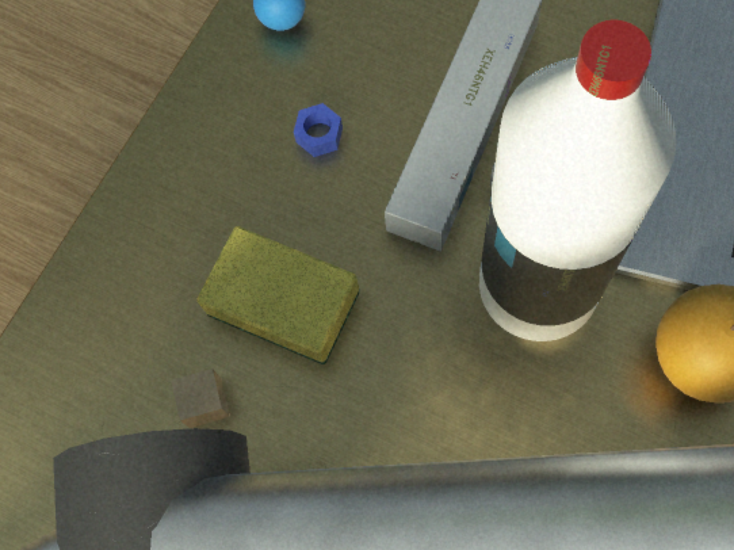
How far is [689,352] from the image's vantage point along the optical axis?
2.036ft

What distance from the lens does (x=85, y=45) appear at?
1801 mm

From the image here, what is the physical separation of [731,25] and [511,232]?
34.0cm

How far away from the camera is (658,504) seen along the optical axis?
34.9 cm

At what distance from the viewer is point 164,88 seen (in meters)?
0.778

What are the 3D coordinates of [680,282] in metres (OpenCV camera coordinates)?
(0.223, 0.005, 0.690)

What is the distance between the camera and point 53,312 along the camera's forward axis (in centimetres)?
72.4

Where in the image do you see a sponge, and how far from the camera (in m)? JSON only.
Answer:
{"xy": [279, 294], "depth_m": 0.681}

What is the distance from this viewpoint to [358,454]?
677 mm

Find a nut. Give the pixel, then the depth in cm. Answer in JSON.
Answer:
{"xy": [314, 118], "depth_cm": 75.2}

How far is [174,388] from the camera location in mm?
671

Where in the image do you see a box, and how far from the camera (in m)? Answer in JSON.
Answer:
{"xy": [463, 115], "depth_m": 0.714}

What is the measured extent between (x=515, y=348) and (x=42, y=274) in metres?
0.346

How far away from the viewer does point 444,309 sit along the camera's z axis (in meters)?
0.706

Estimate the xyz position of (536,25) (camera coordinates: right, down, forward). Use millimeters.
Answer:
(134, -196, 774)
